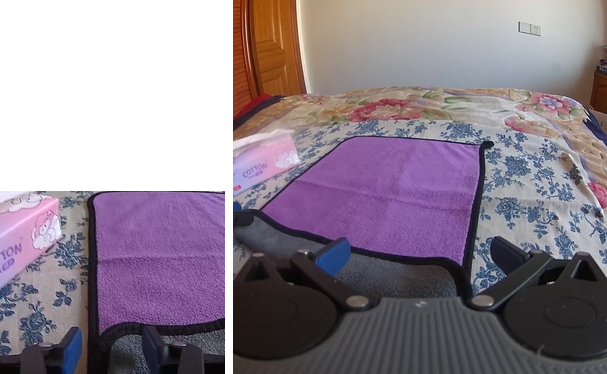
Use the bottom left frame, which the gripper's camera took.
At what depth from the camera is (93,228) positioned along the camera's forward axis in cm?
30.2

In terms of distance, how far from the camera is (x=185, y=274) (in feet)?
0.78

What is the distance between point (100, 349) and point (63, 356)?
0.06 meters

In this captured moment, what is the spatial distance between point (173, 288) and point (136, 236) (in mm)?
91

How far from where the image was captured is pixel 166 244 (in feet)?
0.91

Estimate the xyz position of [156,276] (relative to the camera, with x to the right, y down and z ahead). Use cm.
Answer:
(4.1, -0.6, 23.7)

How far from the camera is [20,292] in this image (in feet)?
0.74

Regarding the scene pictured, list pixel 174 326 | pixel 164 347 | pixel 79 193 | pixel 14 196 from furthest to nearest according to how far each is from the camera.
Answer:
1. pixel 79 193
2. pixel 14 196
3. pixel 174 326
4. pixel 164 347

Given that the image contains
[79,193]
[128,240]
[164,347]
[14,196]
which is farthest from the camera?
[79,193]

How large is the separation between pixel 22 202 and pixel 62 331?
126mm

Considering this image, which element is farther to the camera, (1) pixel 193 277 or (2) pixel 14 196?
(1) pixel 193 277

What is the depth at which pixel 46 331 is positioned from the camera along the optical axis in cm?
19.2

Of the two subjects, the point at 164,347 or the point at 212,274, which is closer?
the point at 164,347

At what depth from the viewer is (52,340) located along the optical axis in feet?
0.61

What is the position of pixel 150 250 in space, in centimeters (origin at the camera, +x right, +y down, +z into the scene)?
(4.0, -3.3, 26.6)

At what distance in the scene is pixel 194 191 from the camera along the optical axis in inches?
15.92

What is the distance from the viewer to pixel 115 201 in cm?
36.0

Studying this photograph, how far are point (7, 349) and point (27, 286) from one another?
0.07 metres

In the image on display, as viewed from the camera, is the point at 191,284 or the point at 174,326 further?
the point at 191,284

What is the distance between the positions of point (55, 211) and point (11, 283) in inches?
3.44

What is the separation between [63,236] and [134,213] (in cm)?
10.0

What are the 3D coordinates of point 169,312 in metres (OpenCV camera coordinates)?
(0.046, 0.024, 0.203)

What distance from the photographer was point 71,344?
4.31 inches
